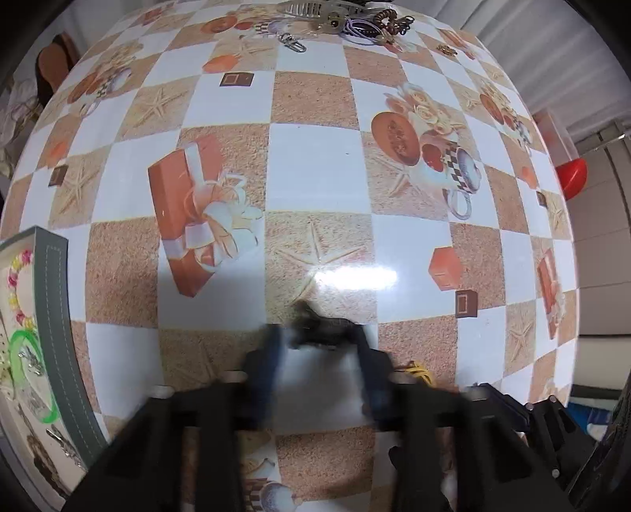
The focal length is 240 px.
> The point at (364, 203) or the point at (464, 125), farther from camera? Return JSON.
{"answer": "point at (464, 125)"}
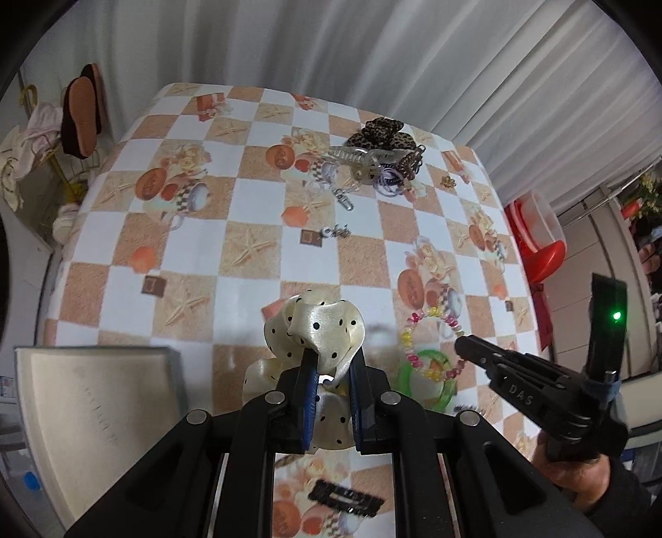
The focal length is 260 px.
> The point at (425, 127) or the point at (273, 329), farther from camera? Return JSON.
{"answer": "point at (425, 127)"}
